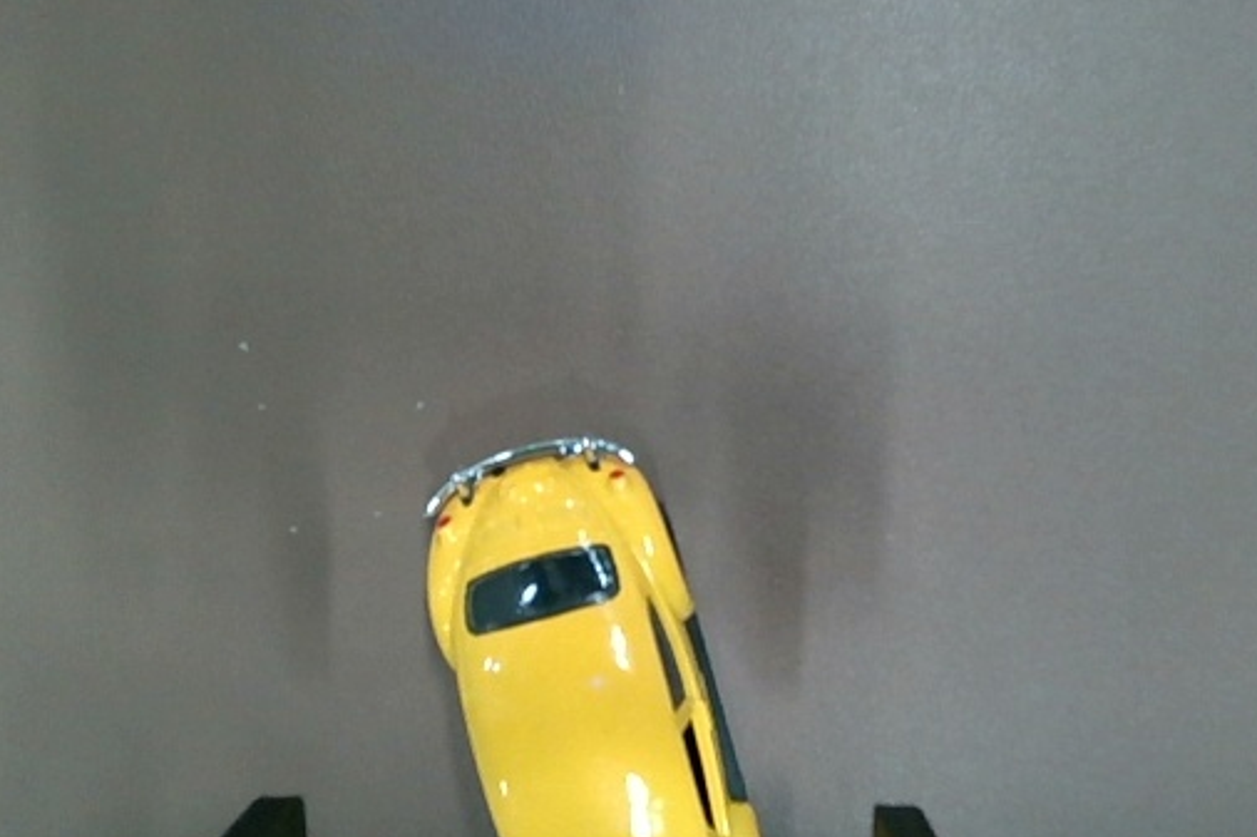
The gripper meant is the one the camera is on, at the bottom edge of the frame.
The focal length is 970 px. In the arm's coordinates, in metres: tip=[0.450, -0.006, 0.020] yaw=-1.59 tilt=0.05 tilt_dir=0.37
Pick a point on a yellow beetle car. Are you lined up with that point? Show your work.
Yellow beetle car: pixel (565, 622)
Where the gripper would land: (598, 825)
Offset right in the image: about -0.005 m
Offset up in the image: about 0.035 m
Image right, in the arm's axes = (cos(yaw), sin(yaw)) = (cos(-1.59), sin(-1.59)) = (-0.019, -1.000)
Image up, in the arm's axes = (-sin(yaw), cos(yaw)) = (1.000, -0.019)
Move = offset right * image right + offset up * image up = -0.005 * (-0.019, -1.000) + 0.035 * (1.000, -0.019) = (0.035, 0.004) m
New position = tip + move = (0.450, -0.006) + (0.035, 0.004) = (0.485, -0.002) m
Length of the move = sqrt(0.035^2 + 0.004^2) = 0.035 m
Lined up (within 0.02 m)? 0.035 >= 0.02, so no
